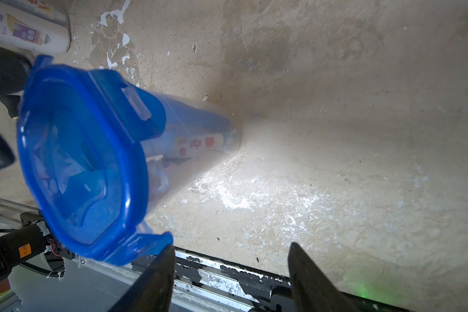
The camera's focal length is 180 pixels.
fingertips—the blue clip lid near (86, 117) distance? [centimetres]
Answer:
about 9.0 centimetres
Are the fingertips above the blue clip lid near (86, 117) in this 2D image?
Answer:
no
